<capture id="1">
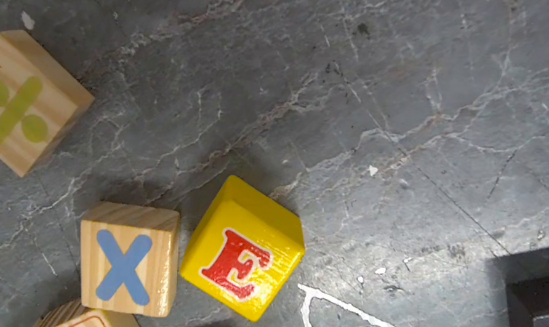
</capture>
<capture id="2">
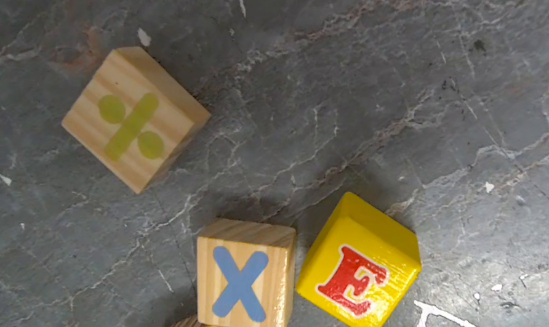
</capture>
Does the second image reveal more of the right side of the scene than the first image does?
No.
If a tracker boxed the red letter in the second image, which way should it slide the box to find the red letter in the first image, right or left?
Left.
